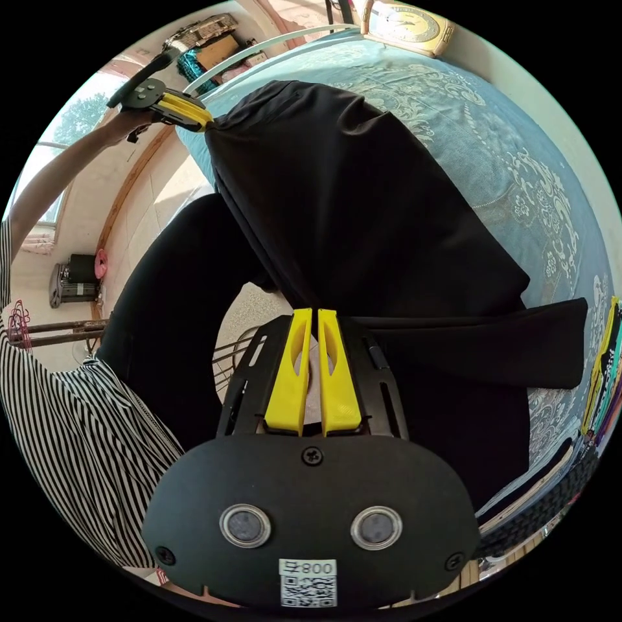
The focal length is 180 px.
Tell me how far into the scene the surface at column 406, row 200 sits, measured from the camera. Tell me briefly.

The camera is 17.3 cm from the surface at column 406, row 200.

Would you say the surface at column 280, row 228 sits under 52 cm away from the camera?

Yes

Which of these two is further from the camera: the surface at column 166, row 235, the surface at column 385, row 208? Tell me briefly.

The surface at column 166, row 235, it's more distant.

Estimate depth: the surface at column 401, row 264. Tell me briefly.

The depth is 19.2 cm.

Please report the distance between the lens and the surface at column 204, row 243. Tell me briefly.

Depth: 24.4 cm.

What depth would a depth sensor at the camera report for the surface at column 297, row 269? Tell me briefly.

It's about 22.1 cm away.

